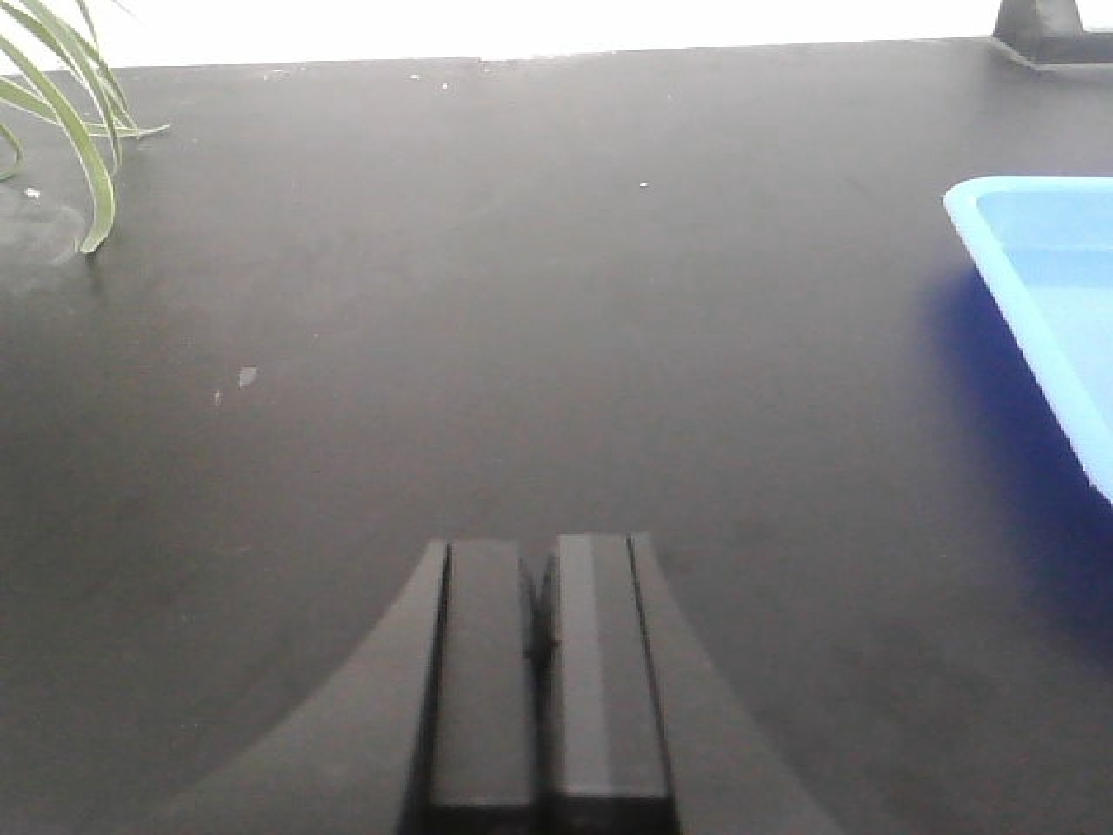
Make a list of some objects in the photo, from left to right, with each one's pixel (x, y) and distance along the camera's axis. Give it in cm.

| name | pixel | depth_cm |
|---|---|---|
| green spider plant | [96, 143] | 61.1 |
| light blue plastic tray | [1042, 247] | 43.9 |

